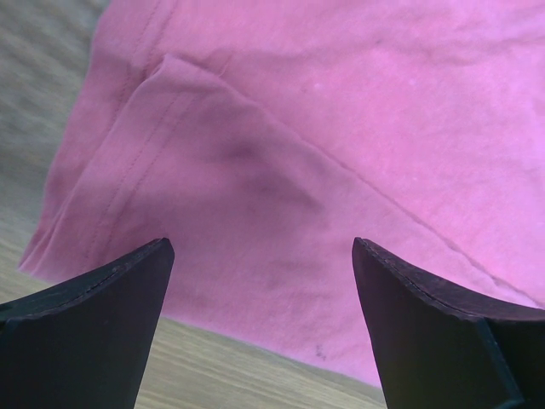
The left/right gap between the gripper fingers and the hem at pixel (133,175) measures 57 mm to the left.
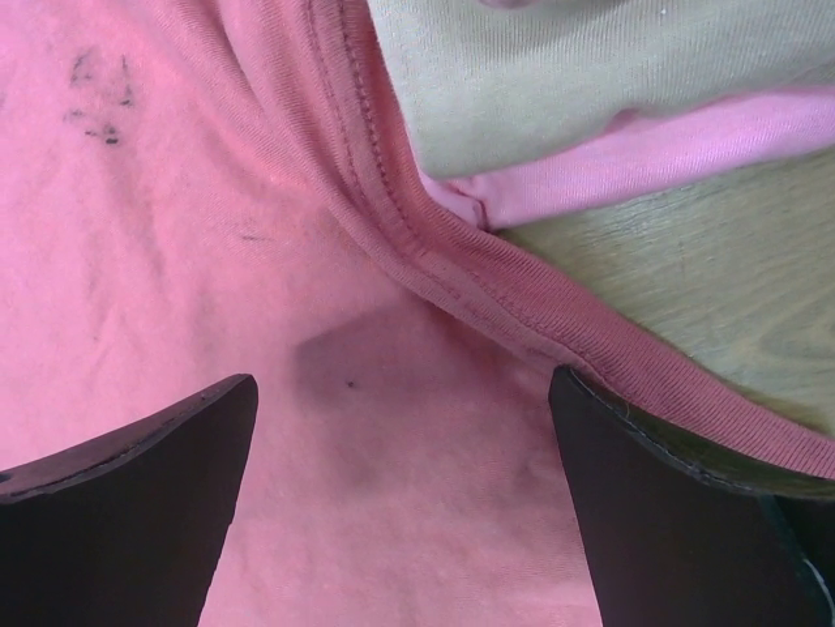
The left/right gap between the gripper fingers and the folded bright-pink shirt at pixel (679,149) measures 62 mm to the right.
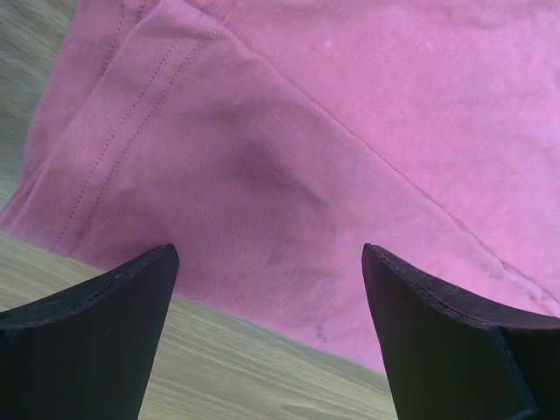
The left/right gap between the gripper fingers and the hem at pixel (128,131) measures 57 mm to the left.
